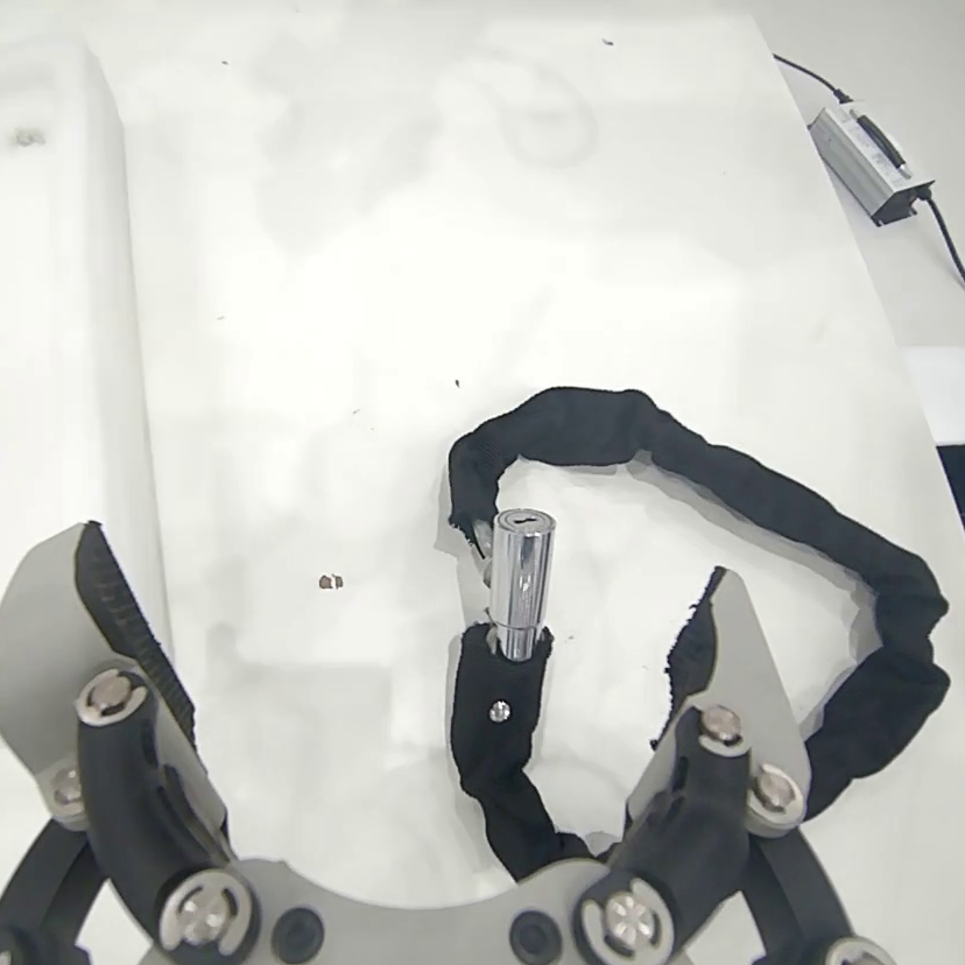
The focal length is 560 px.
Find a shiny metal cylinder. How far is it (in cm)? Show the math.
Position in the image: (525, 533)
Opposite edges: (510, 658), (525, 510)
Size in the image = √((525 - 510)² + (658 - 510)²) = 149 px
Real size ≈ 4.8 cm
Depth = focal length · real size / size in the image = 560 · 4.8 / 149 = 18.0 cm
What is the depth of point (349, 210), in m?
0.272
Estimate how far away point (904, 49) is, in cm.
130.0
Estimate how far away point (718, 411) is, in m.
0.254
